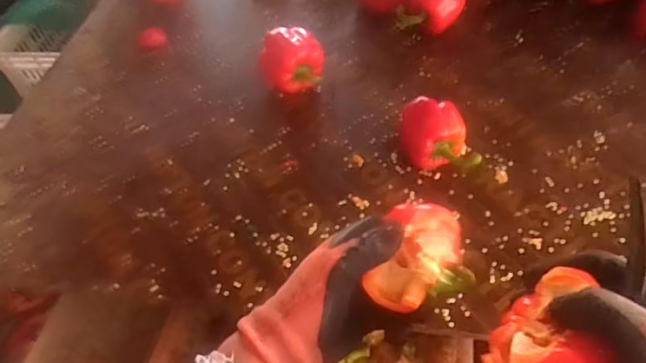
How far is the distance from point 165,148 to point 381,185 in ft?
1.001

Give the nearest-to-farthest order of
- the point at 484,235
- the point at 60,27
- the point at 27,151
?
the point at 484,235, the point at 27,151, the point at 60,27

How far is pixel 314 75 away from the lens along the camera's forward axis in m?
0.712

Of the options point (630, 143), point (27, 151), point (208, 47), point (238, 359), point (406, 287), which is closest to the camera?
point (238, 359)

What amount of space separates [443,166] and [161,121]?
405 mm

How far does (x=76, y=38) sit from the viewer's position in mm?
887

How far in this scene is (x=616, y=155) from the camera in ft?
1.952

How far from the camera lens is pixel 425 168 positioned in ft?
2.003

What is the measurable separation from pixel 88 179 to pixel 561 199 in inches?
23.36

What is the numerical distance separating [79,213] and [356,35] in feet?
1.590

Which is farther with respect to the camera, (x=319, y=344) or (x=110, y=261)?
(x=110, y=261)

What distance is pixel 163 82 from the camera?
777mm

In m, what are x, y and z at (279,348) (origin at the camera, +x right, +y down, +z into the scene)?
(-0.029, 0.111, 0.330)

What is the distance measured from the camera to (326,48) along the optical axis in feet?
2.555

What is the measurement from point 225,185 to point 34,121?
13.97 inches

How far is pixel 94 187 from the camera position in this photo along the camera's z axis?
646mm

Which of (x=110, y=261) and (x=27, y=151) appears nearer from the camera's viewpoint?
(x=110, y=261)

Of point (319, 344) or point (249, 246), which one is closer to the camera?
point (319, 344)

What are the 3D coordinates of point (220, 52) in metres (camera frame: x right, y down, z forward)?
(-0.169, -0.213, 0.820)

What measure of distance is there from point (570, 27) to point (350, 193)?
44.7cm

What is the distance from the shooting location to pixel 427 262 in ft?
1.182

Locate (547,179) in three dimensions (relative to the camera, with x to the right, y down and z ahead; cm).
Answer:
(26.3, -0.3, 58.2)

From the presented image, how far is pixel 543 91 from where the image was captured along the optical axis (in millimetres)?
674
